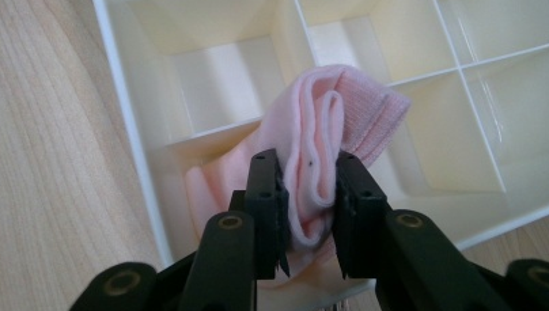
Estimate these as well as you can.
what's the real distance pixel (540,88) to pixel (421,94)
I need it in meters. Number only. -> 0.065
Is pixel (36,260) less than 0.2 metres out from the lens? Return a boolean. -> true
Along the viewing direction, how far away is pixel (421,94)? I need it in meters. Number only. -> 0.152
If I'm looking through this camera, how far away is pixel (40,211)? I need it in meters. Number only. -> 0.143
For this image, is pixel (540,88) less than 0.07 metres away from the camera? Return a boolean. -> false
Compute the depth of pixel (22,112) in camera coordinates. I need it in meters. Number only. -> 0.147
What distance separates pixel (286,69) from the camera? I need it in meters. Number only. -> 0.159
